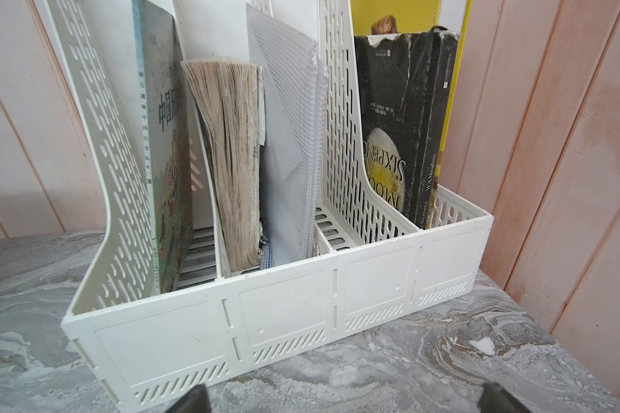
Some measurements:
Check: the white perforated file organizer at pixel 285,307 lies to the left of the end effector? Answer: yes
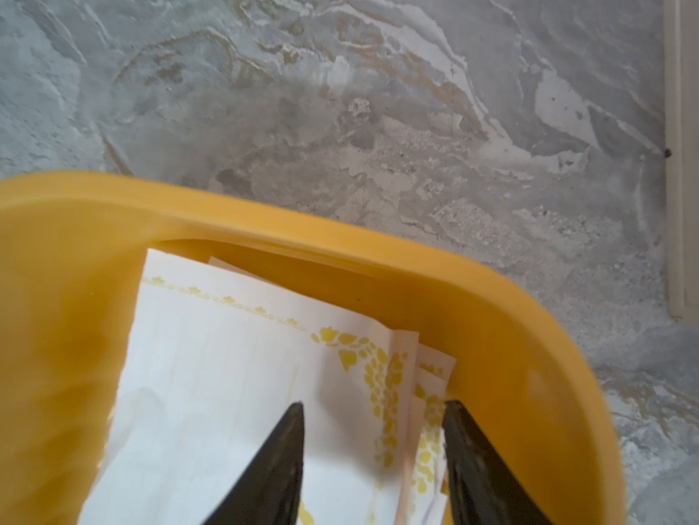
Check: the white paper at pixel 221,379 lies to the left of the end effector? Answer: yes
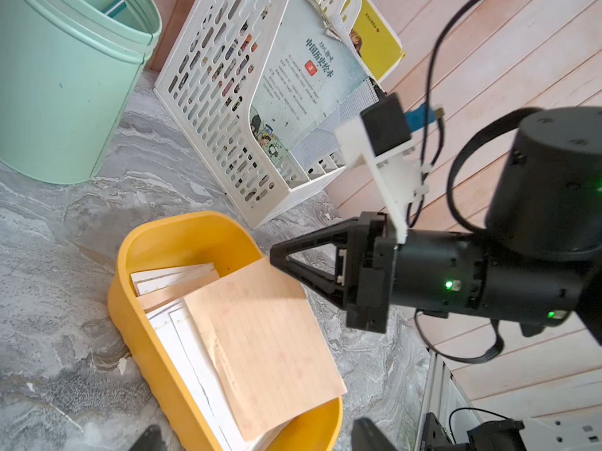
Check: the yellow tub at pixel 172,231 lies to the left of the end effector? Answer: yes
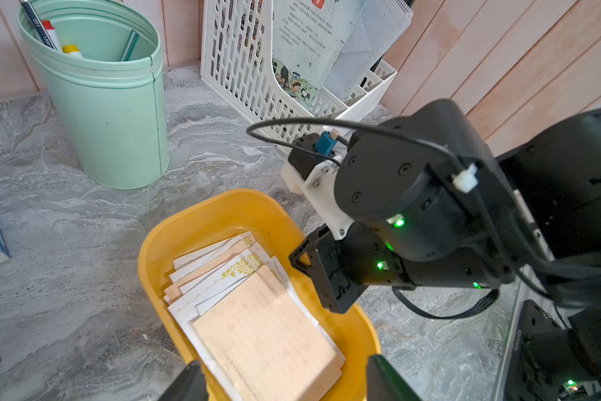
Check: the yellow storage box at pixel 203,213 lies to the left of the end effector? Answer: yes
